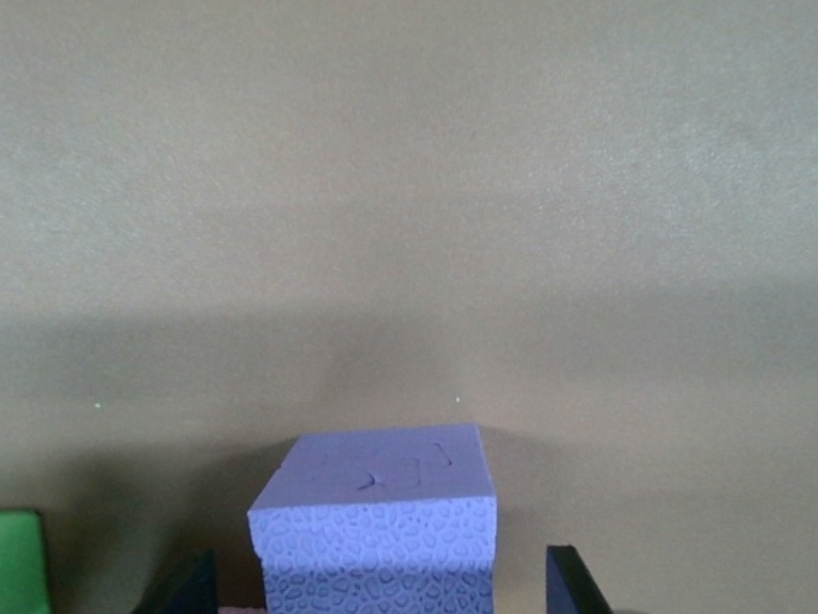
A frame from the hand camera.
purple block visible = Yes
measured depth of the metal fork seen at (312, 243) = Not visible
